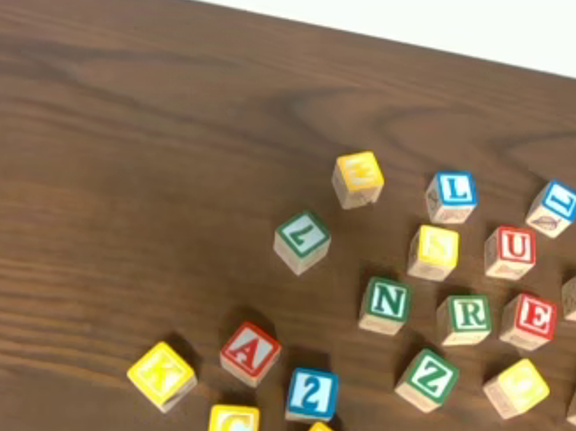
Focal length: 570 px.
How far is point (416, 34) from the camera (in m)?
0.535
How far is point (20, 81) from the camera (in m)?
0.448
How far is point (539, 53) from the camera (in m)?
0.547
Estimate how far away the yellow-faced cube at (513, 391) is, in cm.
40.4
